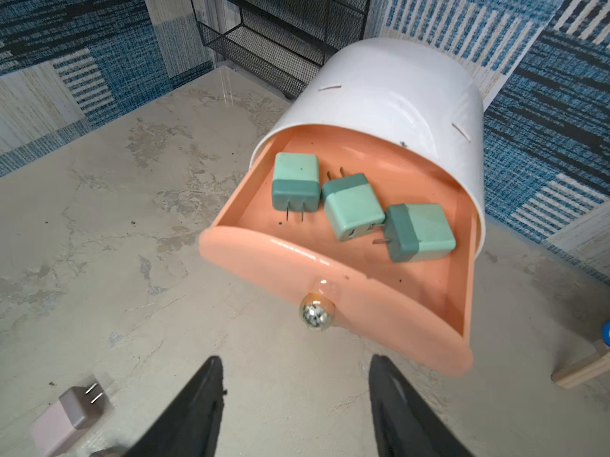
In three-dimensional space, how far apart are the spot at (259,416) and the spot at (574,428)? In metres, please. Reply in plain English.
In the real scene, the spot at (259,416) and the spot at (574,428) are separated by 0.390 m, point to point.
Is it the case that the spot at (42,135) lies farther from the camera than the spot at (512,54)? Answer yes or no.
yes
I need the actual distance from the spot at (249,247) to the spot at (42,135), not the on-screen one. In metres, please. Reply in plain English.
As the crow flies, the spot at (249,247) to the spot at (42,135) is 0.635 m.
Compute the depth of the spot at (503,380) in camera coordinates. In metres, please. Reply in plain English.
From where the picture was taken, the spot at (503,380) is about 0.350 m away.
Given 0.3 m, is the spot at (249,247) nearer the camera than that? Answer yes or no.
yes
